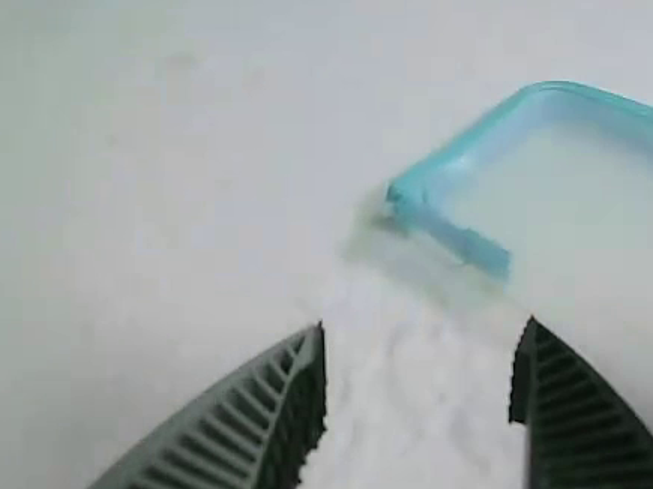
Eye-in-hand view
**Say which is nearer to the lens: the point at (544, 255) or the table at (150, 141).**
The point at (544, 255)

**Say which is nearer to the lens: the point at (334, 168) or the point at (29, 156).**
The point at (334, 168)

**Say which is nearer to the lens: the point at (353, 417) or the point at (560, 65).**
The point at (353, 417)

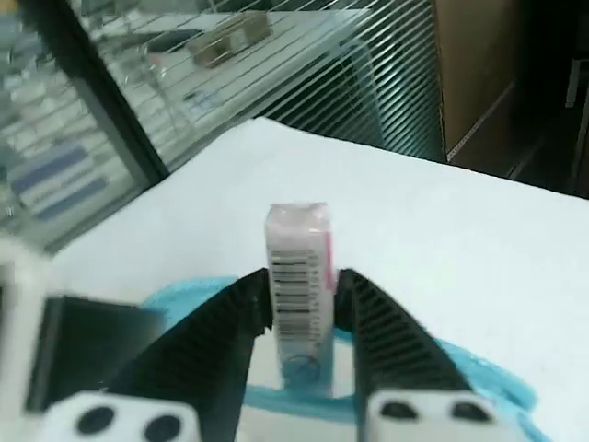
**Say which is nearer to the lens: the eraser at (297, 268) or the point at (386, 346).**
The point at (386, 346)

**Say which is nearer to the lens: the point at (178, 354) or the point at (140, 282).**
The point at (178, 354)

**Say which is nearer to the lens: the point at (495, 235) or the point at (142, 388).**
The point at (142, 388)

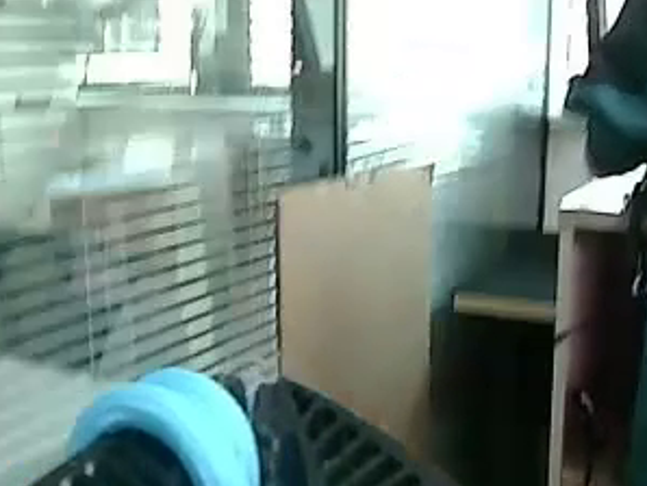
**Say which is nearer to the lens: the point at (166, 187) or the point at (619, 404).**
The point at (166, 187)

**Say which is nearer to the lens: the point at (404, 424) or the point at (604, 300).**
The point at (604, 300)

